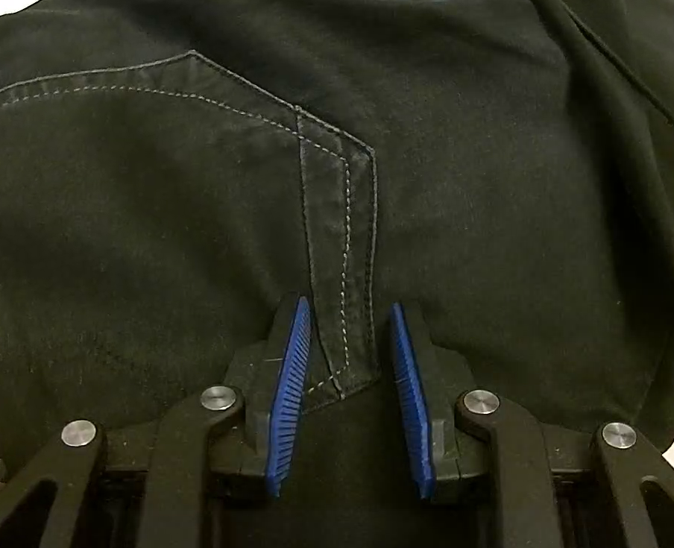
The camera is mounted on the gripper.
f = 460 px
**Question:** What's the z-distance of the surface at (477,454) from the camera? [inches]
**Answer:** roughly 3.0 in

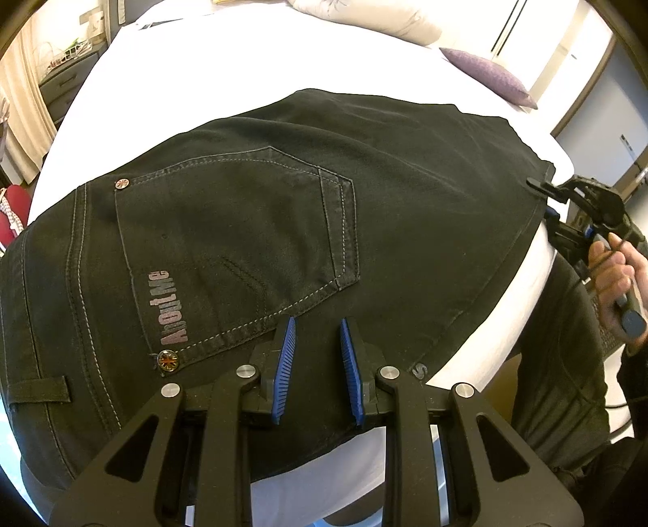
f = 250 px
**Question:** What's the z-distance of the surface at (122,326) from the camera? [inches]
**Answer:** roughly 4.1 in

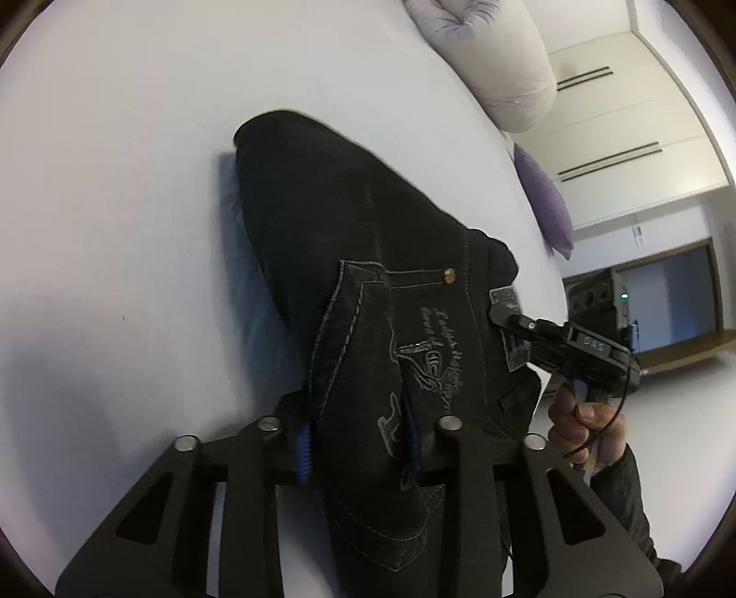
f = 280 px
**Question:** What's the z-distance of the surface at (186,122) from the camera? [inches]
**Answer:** roughly 4.6 in

